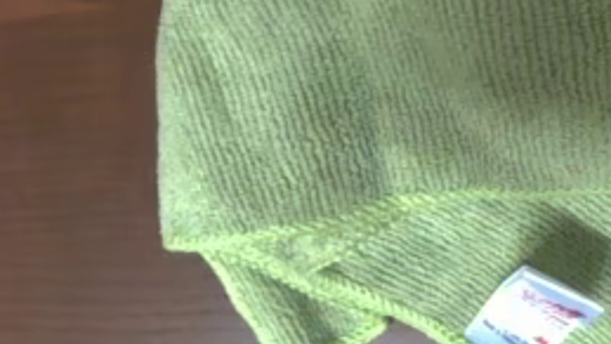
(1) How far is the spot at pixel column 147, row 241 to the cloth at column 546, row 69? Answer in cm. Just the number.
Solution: 14.1
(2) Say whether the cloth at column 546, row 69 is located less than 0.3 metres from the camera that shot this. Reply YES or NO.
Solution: YES
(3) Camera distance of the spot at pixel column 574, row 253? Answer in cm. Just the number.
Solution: 18.7
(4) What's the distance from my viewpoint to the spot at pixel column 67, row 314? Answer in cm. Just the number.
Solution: 25.2
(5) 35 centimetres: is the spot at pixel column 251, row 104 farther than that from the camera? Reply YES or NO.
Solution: NO
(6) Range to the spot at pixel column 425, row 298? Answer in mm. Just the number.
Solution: 198
